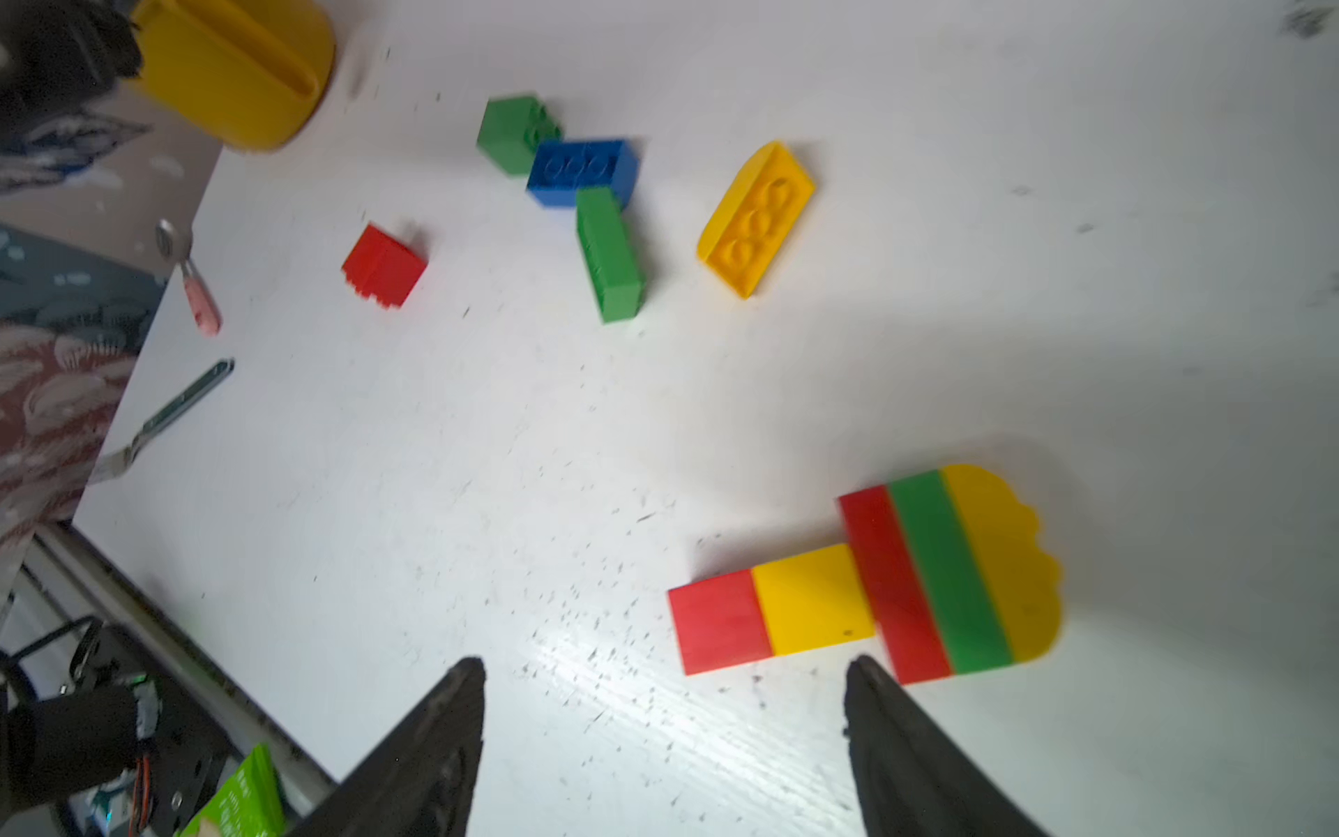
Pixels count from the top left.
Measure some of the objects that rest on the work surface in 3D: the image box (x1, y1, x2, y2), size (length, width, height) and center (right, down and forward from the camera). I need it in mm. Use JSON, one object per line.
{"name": "yellow toy block", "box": [697, 142, 815, 299], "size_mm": [64, 26, 37], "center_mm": [45, -90, 234]}
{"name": "green toy block", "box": [576, 187, 646, 323], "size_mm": [65, 28, 36], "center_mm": [-31, -85, 263]}

